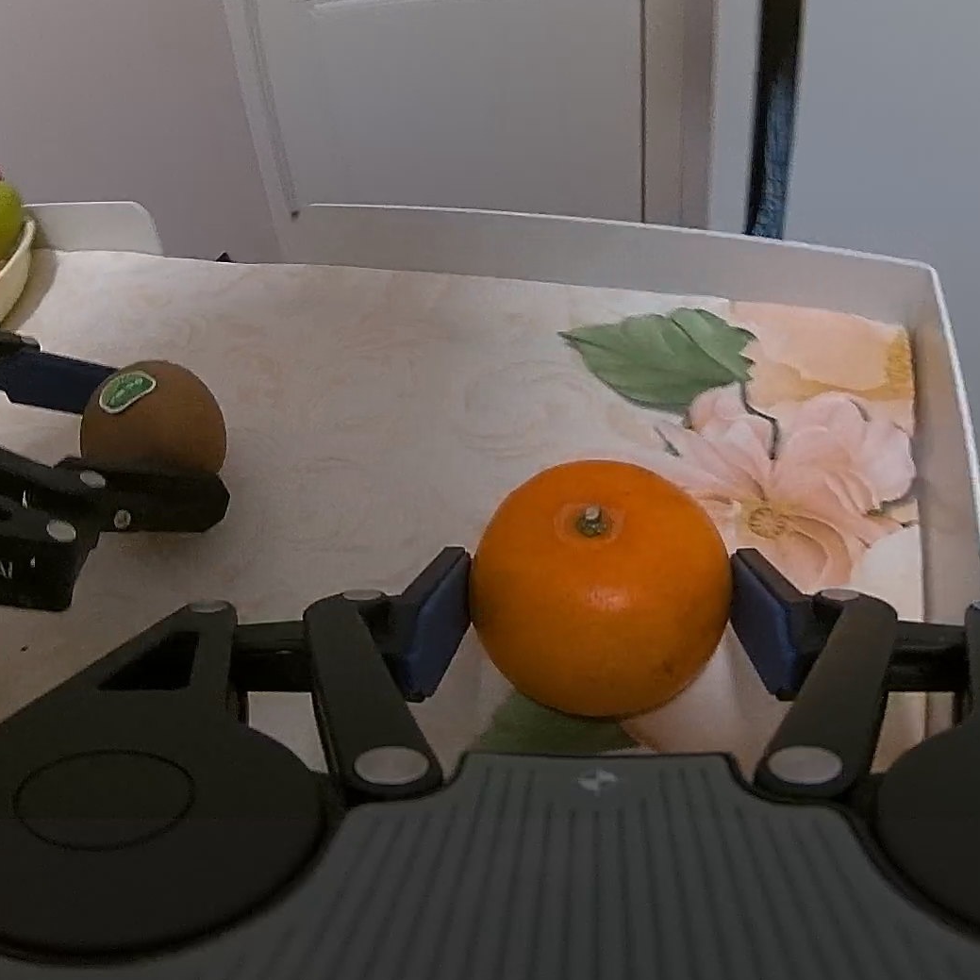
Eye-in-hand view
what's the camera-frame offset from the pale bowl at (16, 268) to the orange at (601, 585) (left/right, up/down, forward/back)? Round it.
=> Right 0.34 metres, then down 0.11 metres, then back 0.19 metres
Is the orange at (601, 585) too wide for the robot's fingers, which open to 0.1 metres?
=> No
